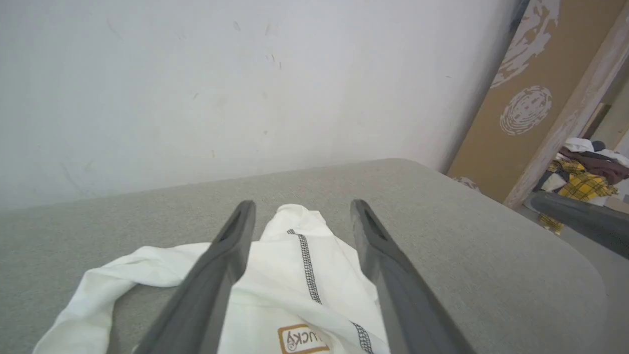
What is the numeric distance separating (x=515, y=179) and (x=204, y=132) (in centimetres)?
105.2

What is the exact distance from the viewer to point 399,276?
68 mm

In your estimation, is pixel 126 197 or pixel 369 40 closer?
pixel 126 197

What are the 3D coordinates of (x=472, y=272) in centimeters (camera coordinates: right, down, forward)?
(21.1, 12.8, 33.0)

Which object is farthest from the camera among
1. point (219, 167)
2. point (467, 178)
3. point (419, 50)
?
point (467, 178)

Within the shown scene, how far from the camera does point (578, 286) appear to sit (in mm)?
339

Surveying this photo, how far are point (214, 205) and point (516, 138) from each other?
946 mm

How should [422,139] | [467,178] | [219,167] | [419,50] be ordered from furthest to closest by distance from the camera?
[467,178] → [422,139] → [419,50] → [219,167]

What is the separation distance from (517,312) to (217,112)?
57.9 centimetres

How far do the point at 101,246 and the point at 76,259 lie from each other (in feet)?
0.08

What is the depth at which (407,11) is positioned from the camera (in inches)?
23.91

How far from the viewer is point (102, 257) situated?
250 millimetres

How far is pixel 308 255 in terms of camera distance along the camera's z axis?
0.28 meters

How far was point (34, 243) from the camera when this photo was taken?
0.25 meters

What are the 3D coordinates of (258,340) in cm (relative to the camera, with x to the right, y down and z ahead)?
(-4.6, 13.3, 19.8)

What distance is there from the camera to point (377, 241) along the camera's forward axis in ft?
0.27

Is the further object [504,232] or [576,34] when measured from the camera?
[576,34]

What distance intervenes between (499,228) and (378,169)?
0.26 m

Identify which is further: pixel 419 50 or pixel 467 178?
pixel 467 178

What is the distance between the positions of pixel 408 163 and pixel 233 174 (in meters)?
0.47

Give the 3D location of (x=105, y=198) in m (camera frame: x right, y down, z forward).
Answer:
(-0.312, 0.033, 0.354)

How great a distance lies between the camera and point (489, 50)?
0.85 m

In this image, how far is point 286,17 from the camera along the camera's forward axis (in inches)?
18.81
